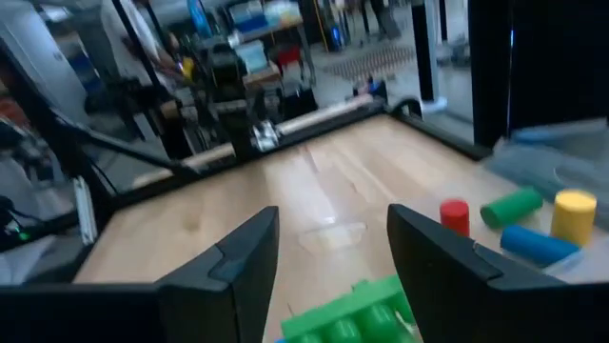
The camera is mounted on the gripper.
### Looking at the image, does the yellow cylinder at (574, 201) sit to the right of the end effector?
yes

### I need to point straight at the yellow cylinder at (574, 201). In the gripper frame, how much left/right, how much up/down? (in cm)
right 24.5 cm, down 7.2 cm

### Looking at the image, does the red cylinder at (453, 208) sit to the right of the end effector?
yes

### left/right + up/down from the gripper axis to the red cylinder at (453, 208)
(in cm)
right 14.6 cm, down 9.4 cm

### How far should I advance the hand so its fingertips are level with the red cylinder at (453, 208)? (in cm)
19.5 cm

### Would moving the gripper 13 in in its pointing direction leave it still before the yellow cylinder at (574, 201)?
no

